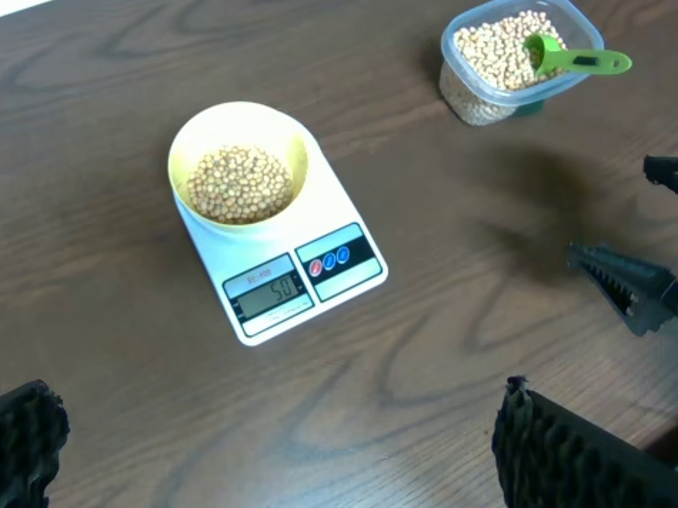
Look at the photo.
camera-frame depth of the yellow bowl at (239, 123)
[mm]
416mm
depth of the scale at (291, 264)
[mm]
424mm
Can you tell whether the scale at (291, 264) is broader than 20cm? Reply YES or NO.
NO
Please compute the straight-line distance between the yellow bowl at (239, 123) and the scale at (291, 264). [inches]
5.3in
